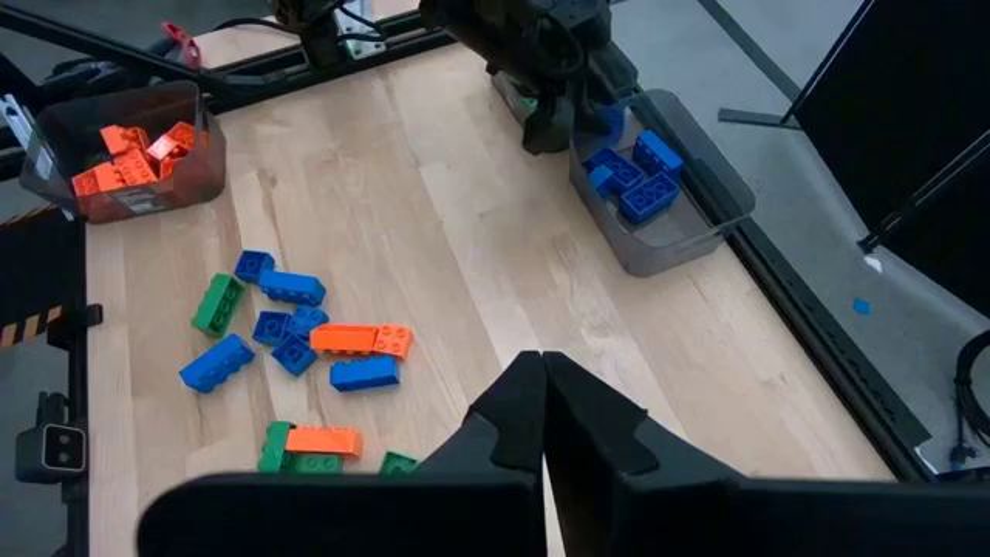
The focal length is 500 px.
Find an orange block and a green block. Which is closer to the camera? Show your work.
Orange block: at (311, 440), depth ≈ 46.9 cm
Green block: at (221, 296), depth ≈ 54.5 cm
Compare the depths: 46.9 < 54.5
Closer: orange block
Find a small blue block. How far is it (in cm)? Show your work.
Position in the image: (373, 372)
Edges: (329, 378), (396, 368)
Apparent span = √((396 − 329)² + (378 − 368)²) = 68 px
True span ≈ 6.9 cm
Distance = focal length × true span / apparent span = 500 × 6.9 / 68 = 50.7 cm
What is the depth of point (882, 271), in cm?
146.0
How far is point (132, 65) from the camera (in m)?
0.613
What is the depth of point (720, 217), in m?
0.570
